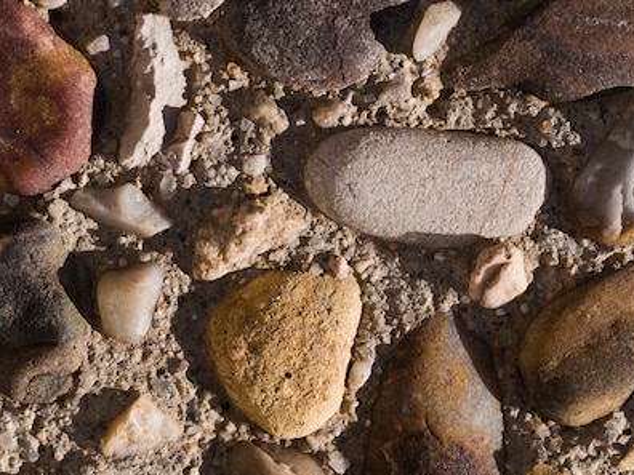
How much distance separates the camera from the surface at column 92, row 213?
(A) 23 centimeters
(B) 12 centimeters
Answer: A
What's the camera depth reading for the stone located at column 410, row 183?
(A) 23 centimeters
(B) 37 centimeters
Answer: A
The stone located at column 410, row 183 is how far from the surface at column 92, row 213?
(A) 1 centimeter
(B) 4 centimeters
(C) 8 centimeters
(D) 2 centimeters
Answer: B
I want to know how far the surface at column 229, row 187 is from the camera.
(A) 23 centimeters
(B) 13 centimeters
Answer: A
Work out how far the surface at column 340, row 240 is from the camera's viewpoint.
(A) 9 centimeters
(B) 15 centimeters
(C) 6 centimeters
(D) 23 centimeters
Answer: D
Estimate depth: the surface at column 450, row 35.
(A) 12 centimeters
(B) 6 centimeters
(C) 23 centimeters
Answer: C
